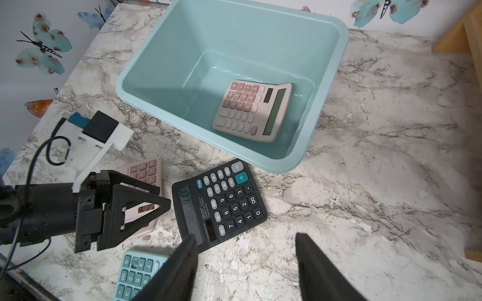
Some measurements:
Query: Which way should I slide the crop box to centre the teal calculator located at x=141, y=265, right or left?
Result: left
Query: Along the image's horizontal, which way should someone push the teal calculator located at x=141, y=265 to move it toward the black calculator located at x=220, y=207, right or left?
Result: right
